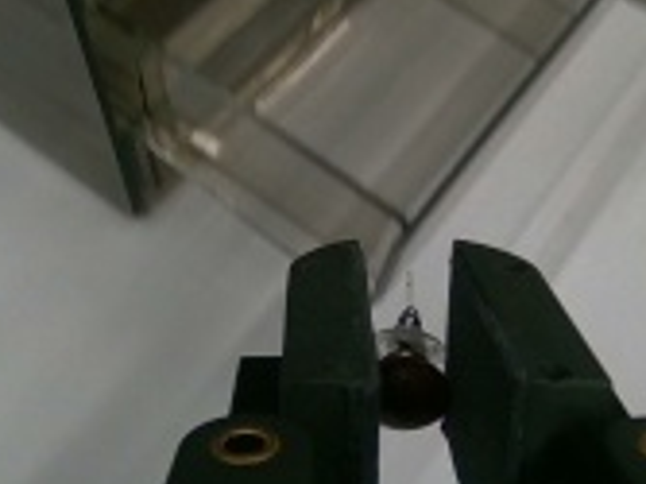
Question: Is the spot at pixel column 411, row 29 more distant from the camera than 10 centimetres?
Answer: Yes

